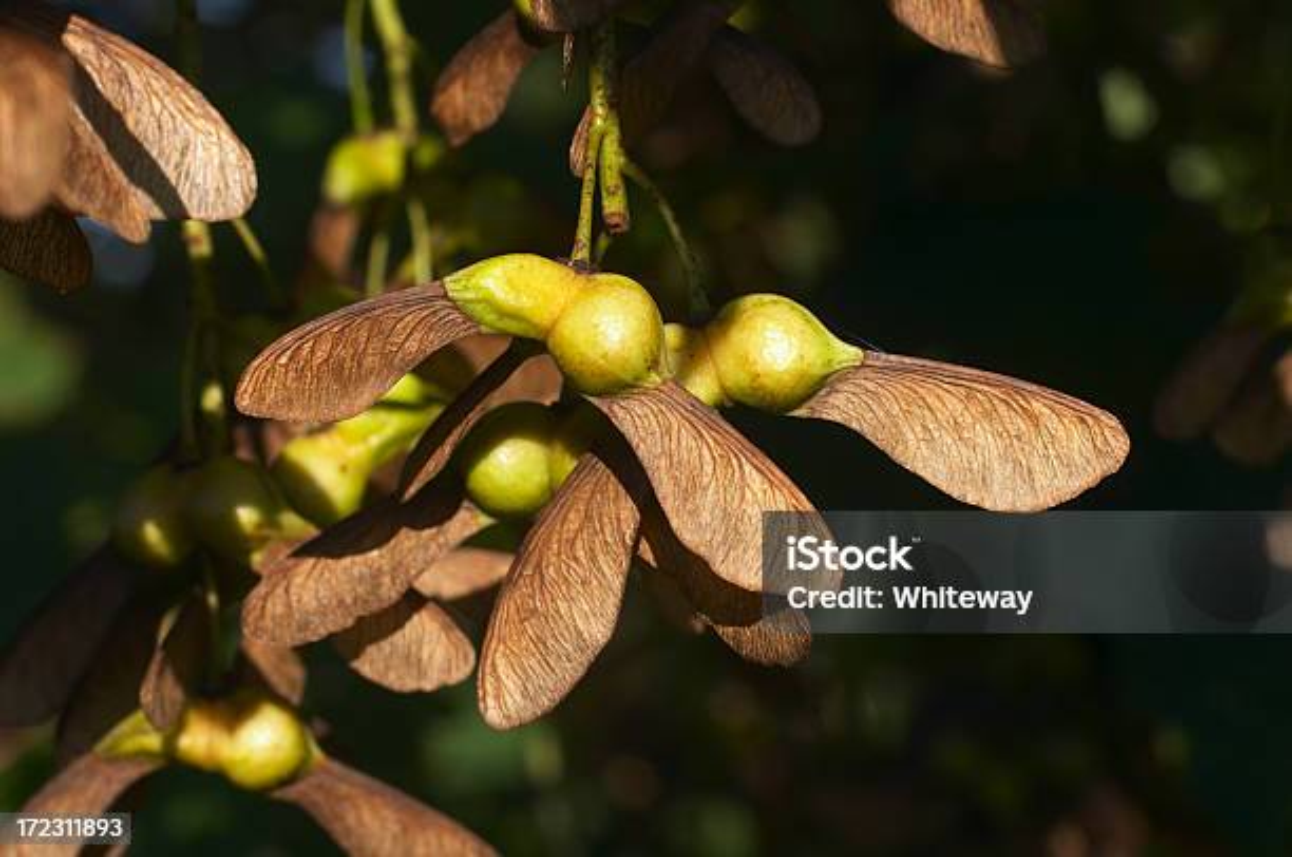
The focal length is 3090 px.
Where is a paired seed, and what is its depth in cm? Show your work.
Location: (568, 317)
Edge pixels: (459, 271), (661, 359)
Apparent size = √((661 - 459)² + (359 - 271)²) = 220 px
True size ≈ 1.8 cm
Depth = focal length × true size / apparent size = 3090 × 1.8 / 220 = 25.3 cm
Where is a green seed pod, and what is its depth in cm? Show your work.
Location: (349, 454)
Edge pixels: (288, 501), (442, 406)
Apparent size = √((442 - 288)² + (501 - 406)²) = 181 px
True size ≈ 1.7 cm
Depth = focal length × true size / apparent size = 3090 × 1.7 / 181 = 29.0 cm
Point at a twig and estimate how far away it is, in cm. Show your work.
Location: (678, 243)
Edge pixels: (632, 161), (708, 315)
Apparent size = √((708 - 632)² + (315 - 161)²) = 172 px
True size ≈ 1.4 cm
Depth = focal length × true size / apparent size = 3090 × 1.4 / 172 = 25.2 cm
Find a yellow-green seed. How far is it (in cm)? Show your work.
Location: (773, 353)
Edge pixels: (706, 338), (853, 364)
Apparent size = √((853 - 706)² + (364 - 338)²) = 149 px
True size ≈ 1.2 cm
Depth = focal length × true size / apparent size = 3090 × 1.2 / 149 = 24.9 cm
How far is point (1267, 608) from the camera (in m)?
0.343
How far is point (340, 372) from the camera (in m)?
0.245
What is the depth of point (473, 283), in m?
0.248
